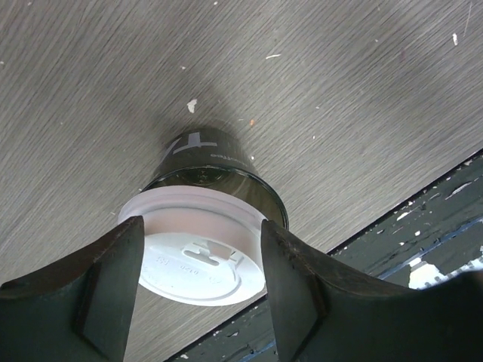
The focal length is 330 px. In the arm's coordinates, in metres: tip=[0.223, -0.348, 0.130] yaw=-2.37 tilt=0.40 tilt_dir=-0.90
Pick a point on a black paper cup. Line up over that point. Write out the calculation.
Black paper cup: at (205, 162)
Where the gripper would land: (201, 222)
Gap right in the image ≈ 0.003 m
Gap up in the image ≈ 0.019 m
Image right, in the arm's axes = (cos(yaw), sin(yaw)) = (cos(-2.37), sin(-2.37)) = (-0.717, -0.697)
Image up, in the arm's axes = (-sin(yaw), cos(yaw)) = (0.697, -0.717)
Move = gap right × image right + gap up × image up = 0.003 × (-0.717, -0.697) + 0.019 × (0.697, -0.717) = (0.011, -0.016) m
Target = tip + move = (0.223, -0.348) + (0.011, -0.016) = (0.234, -0.364) m
Length of the move = √(0.011² + (-0.016)²) = 0.019 m
Already lined up (within 0.02 m)? 0.019 < 0.02, so yes
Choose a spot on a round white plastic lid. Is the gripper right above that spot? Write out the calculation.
Round white plastic lid: at (201, 271)
Where the gripper would land: (201, 222)
Gap right in the image ≈ 0.000 m
Gap up in the image ≈ -0.032 m
Image right, in the arm's axes = (cos(yaw), sin(yaw)) = (cos(-2.37), sin(-2.37)) = (-0.717, -0.697)
Image up, in the arm's axes = (-sin(yaw), cos(yaw)) = (0.697, -0.717)
Move = gap right × image right + gap up × image up = 0.000 × (-0.717, -0.697) + (-0.032) × (0.697, -0.717) = (-0.022, 0.023) m
Target = tip + move = (0.223, -0.348) + (-0.022, 0.023) = (0.201, -0.325) m
Length of the move = √((-0.022)² + 0.023²) = 0.032 m
Lined up (within 0.02 m)? 0.032 ≥ 0.02, so no
